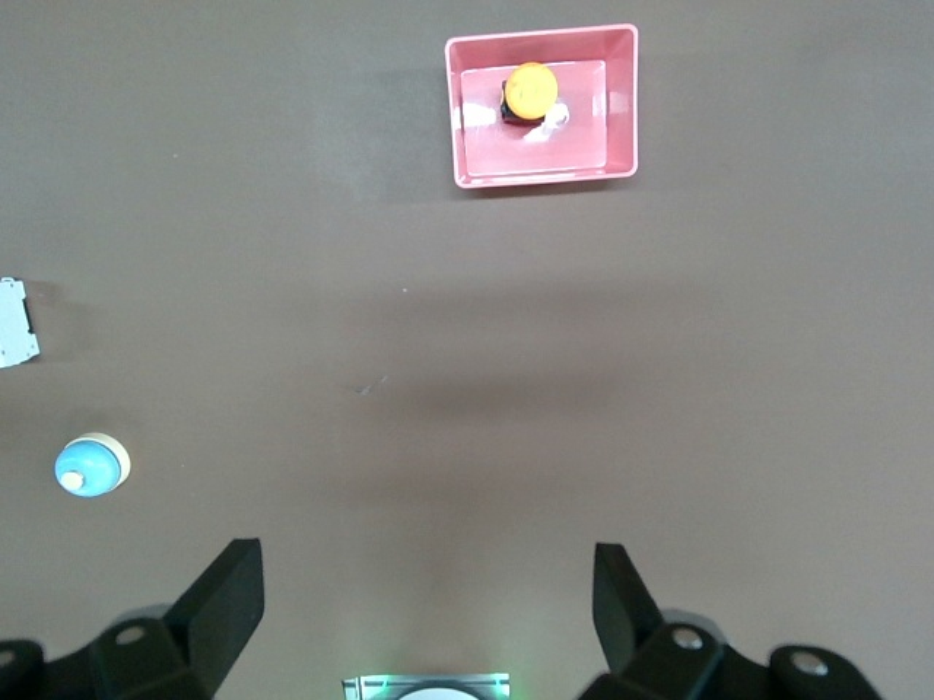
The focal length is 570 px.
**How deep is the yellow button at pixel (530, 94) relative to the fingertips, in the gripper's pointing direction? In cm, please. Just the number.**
28.1

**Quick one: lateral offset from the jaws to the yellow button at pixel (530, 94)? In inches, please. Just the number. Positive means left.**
-2.3

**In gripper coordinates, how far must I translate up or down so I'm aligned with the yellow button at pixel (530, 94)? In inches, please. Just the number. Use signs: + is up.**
8.7

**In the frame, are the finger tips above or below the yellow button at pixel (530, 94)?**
below

